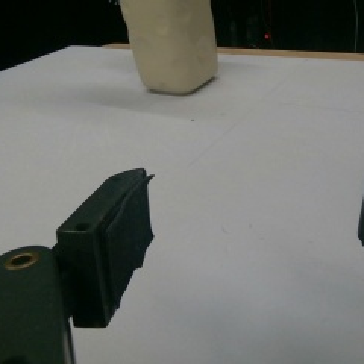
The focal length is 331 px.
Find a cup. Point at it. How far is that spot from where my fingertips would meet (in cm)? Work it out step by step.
Where the fingertips would meet: pixel (254, 201), depth ≈ 11.2 cm
Cup: pixel (170, 44), depth ≈ 34.4 cm
Ahead = object depth − fingertip depth = 34.4 − 11.2 = 23.2 cm
Right of the fingertips ≈ -6.9 cm
Down from the fingertips ≈ -15.0 cm
Total distance = √(ahead² + right² + down²) = √(23.2² + (-6.9)² + (-15.0)²) = 28.5 cm
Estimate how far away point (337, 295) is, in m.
0.157
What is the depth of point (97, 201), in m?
0.081
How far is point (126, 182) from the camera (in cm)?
9.1
